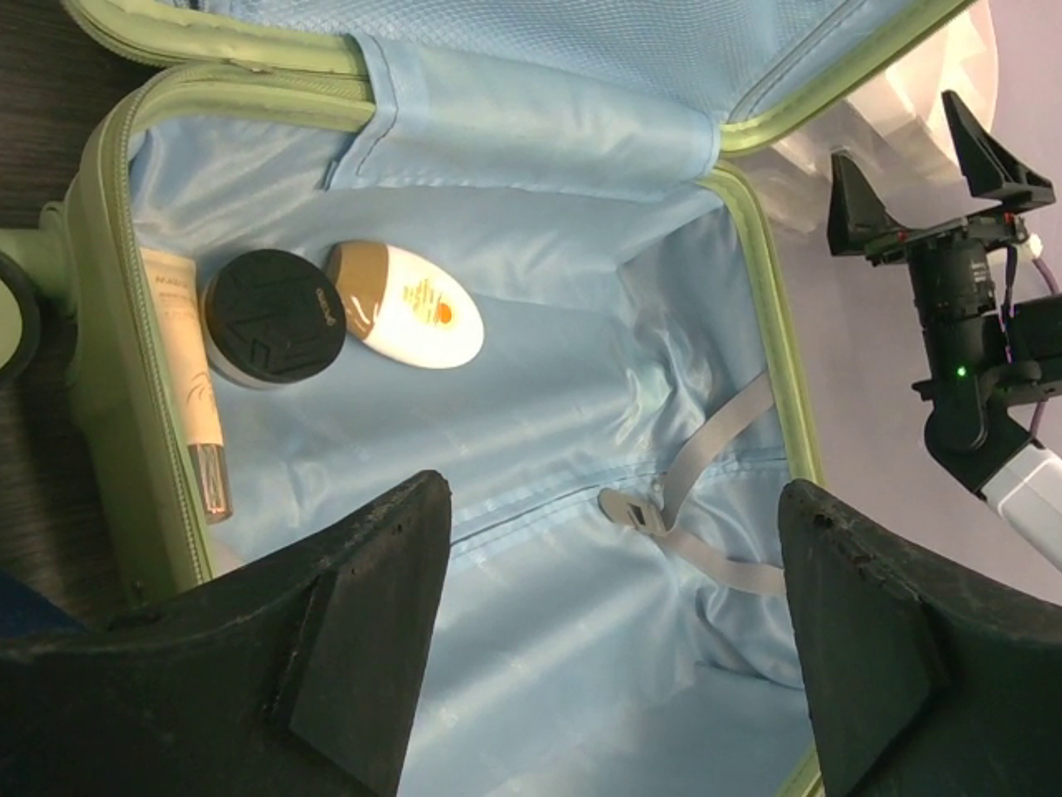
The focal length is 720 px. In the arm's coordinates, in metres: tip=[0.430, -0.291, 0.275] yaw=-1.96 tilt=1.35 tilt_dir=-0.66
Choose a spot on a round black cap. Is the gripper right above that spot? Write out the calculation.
Round black cap: at (274, 314)
Spot straight below the gripper: (162, 575)
Offset right in the picture: about 0.015 m
Offset up in the picture: about 0.117 m
Picture right, in the arm's axes = (cos(yaw), sin(yaw)) = (cos(-1.96), sin(-1.96)) = (-0.379, -0.925)
Picture up, in the arm's axes = (-sin(yaw), cos(yaw)) = (0.925, -0.379)
Move = offset right * picture right + offset up * picture up = 0.015 * (-0.379, -0.925) + 0.117 * (0.925, -0.379) = (0.103, -0.058) m
Goal = tip + move = (0.430, -0.291) + (0.103, -0.058) = (0.533, -0.349) m
Distance to move = sqrt(0.103^2 + (-0.058)^2) = 0.118 m
Lined up (within 0.02 m)? 0.118 >= 0.02, so no
